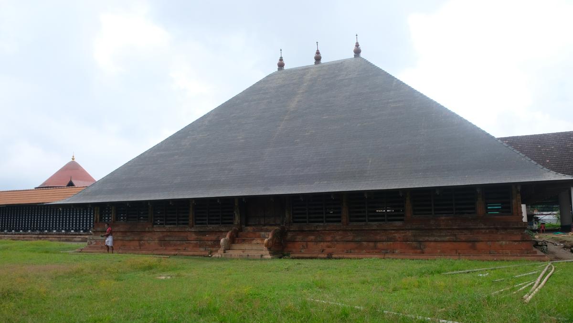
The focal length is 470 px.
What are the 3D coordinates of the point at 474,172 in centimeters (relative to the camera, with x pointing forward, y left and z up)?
(1219, -491, -27)

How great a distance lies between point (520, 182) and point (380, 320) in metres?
7.54

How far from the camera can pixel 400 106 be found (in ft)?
52.9

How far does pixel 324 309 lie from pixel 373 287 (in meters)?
1.92

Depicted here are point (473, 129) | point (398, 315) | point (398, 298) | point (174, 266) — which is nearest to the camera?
point (398, 315)

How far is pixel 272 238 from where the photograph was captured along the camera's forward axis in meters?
14.1

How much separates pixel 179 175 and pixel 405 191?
787 centimetres

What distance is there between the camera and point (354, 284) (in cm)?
787

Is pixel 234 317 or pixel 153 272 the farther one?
pixel 153 272

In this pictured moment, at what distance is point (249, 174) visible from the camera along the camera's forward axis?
15219mm

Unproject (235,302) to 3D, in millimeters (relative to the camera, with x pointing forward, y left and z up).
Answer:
(6344, 699, -1917)

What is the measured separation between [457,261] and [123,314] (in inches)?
314

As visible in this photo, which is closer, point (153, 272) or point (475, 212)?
point (153, 272)

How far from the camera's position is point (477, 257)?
12.1 metres

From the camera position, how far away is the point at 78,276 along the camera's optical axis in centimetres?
930

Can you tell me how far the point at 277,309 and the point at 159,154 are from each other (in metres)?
13.8

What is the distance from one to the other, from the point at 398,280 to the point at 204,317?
3.69m

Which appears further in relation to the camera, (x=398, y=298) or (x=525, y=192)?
(x=525, y=192)

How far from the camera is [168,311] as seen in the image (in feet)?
20.1

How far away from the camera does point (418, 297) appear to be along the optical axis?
643 centimetres

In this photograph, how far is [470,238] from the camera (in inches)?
495

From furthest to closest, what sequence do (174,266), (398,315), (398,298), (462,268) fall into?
(174,266)
(462,268)
(398,298)
(398,315)

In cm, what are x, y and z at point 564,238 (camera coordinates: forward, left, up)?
(1944, -1158, -319)
